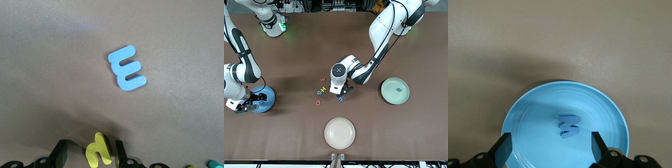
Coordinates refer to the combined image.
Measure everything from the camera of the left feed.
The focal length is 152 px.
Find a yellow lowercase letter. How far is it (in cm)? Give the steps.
Position in the image: (99, 150)
Endpoints: (86, 154), (107, 147)
Size in pixels = sqrt((107 - 86)^2 + (154 - 147)^2) = 22 px
Actual size ≈ 2.3 cm
Distance from the camera = focal length * actual size / size in pixels = 152 * 2.3 / 22 = 15.9 cm
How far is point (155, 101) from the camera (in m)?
0.143
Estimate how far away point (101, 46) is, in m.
0.134
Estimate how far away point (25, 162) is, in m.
0.163
